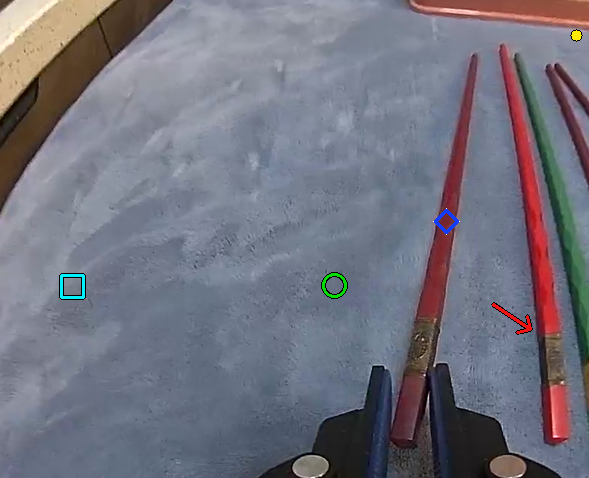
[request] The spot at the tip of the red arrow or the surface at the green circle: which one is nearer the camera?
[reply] spot at the tip of the red arrow
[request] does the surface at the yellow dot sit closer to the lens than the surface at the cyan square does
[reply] No.
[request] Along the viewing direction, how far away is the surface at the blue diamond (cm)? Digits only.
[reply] 18.4
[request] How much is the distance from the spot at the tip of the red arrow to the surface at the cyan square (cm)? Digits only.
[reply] 19.8
